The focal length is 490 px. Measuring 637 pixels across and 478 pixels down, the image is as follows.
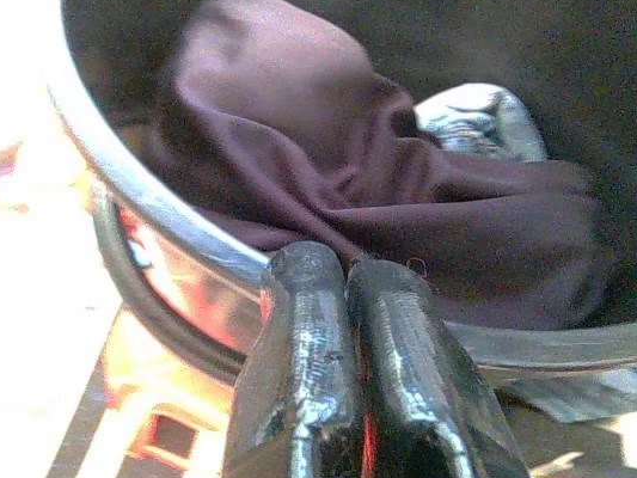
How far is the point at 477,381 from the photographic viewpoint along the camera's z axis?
6.6cm

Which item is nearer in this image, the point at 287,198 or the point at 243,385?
the point at 243,385

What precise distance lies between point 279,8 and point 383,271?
0.211 metres

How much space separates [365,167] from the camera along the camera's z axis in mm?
232

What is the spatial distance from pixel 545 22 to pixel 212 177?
275mm

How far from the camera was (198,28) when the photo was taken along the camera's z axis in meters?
0.237

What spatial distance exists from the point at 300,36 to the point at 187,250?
0.160 m

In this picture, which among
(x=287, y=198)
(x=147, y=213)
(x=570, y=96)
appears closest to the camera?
(x=147, y=213)

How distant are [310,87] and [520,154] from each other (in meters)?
0.184

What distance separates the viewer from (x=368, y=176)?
0.750ft

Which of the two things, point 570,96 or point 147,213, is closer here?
point 147,213

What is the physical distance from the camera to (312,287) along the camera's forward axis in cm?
7.6

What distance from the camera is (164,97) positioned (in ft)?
0.698

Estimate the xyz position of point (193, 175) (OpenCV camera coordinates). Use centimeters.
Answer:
(-5.4, -2.7, 20.5)

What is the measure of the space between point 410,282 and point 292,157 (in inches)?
5.06

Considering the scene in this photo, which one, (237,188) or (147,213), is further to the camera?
(237,188)

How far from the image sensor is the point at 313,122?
0.230 m

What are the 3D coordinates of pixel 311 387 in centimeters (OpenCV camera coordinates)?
(-0.1, 1.8, 5.9)

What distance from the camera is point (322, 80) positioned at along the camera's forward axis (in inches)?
9.24

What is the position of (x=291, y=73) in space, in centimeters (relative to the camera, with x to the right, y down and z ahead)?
(-1.3, -7.9, 22.9)

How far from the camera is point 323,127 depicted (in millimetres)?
232

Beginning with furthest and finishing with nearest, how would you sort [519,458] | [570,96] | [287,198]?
[570,96] → [287,198] → [519,458]

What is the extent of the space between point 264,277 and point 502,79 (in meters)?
0.343
